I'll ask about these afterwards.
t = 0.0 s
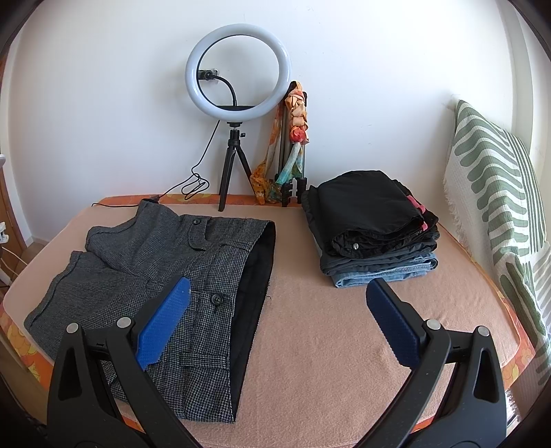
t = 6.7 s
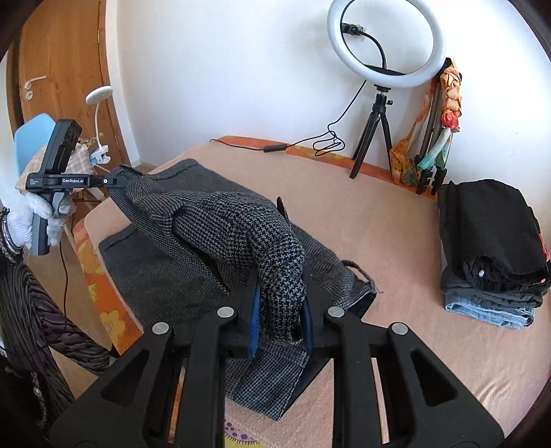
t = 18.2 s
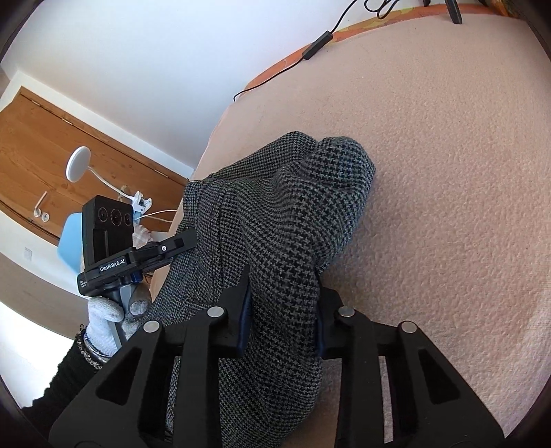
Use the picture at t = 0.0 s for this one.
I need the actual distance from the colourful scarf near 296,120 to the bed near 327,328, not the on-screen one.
~16.0 in.
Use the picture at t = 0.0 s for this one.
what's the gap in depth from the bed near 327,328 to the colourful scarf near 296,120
~7.2 in.
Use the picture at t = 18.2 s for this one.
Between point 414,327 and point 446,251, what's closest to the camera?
Point 414,327.
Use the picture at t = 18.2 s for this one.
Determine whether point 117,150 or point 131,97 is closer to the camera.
Point 131,97.
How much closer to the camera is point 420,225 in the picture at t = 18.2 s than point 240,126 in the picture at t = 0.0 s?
17.3 in.
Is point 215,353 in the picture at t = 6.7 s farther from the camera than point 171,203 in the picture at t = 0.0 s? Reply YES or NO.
NO.
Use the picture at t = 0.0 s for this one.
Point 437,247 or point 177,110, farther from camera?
Point 177,110.
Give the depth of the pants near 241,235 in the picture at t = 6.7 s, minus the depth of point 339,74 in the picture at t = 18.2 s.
-3.6 in.
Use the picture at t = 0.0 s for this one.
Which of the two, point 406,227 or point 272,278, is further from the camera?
Point 272,278.
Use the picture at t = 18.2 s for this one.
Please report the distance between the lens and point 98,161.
~43.9 in.
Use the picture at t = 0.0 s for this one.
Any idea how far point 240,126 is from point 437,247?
~23.9 in.
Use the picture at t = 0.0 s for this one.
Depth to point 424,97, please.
~18.4 in.
